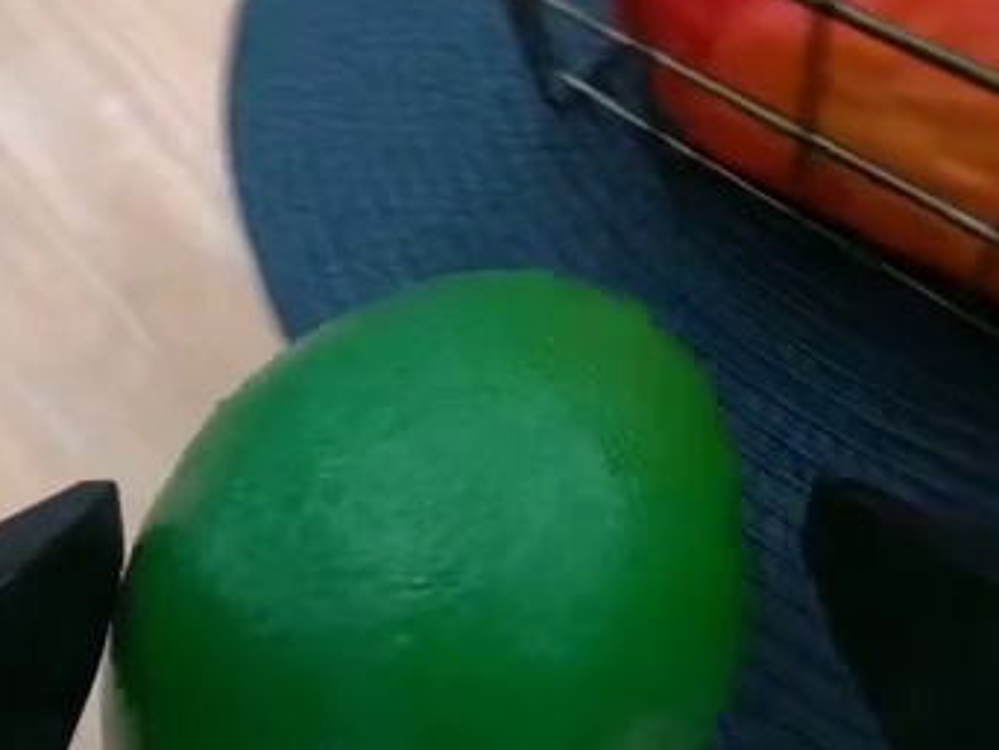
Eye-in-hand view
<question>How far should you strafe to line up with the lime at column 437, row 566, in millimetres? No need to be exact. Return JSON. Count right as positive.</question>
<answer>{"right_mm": -4}</answer>
